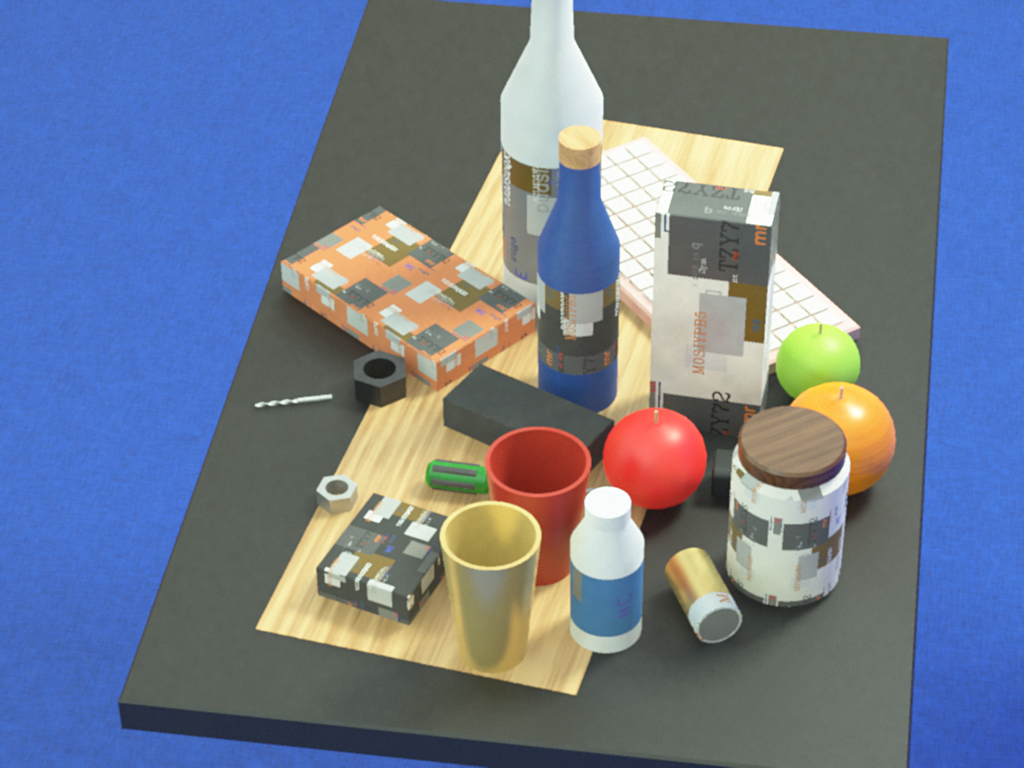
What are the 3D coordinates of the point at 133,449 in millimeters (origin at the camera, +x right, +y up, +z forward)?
(-443, -77, 3262)

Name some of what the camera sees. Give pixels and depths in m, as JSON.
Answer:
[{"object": "cup", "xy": [543, 488], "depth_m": 1.947}, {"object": "box", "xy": [408, 297], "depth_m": 2.140}]

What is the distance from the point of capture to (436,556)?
191.9 centimetres

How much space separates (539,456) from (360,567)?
146 millimetres

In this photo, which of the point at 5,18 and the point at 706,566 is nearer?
the point at 706,566

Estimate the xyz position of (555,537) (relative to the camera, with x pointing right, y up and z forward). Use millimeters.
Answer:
(30, -105, 1901)

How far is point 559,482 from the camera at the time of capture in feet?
6.362

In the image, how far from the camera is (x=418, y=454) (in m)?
2.043

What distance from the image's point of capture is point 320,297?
7.082 ft

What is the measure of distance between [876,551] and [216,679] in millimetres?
471

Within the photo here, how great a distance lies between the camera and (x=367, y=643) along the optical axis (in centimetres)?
189.3

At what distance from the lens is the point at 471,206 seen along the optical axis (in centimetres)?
228.1

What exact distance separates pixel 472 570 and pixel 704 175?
61.8 centimetres

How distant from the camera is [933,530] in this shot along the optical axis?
10.315ft

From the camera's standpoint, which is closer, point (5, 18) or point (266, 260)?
point (266, 260)

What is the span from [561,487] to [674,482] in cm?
8.1

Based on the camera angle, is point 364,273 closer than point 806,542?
No

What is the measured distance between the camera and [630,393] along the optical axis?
2.095m
